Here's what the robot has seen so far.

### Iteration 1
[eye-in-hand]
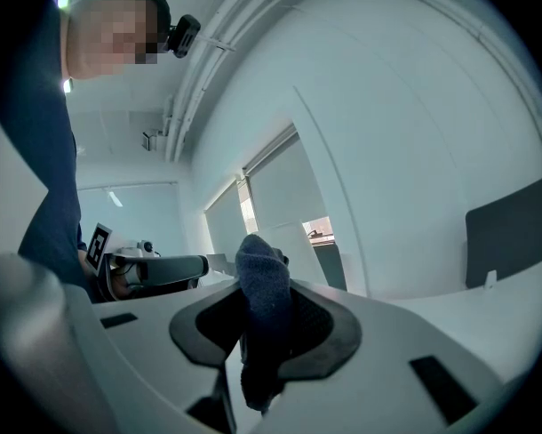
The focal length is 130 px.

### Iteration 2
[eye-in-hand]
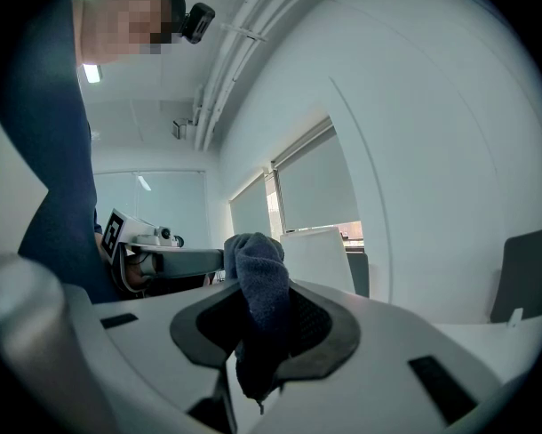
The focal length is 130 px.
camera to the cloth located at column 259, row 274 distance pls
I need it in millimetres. About 78 mm
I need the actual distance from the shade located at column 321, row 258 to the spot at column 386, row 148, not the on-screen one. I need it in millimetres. About 498 mm
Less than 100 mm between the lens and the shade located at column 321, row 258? Nope
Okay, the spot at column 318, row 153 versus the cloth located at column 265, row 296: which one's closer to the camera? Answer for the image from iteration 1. The cloth located at column 265, row 296
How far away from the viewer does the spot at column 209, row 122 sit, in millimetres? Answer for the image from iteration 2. About 1696 mm
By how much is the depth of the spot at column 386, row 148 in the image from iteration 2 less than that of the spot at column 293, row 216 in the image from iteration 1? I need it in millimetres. 560 mm
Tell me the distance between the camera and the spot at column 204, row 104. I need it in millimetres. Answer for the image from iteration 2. About 1252 mm
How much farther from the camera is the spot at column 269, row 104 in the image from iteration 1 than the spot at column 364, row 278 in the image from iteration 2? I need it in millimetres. 301 mm
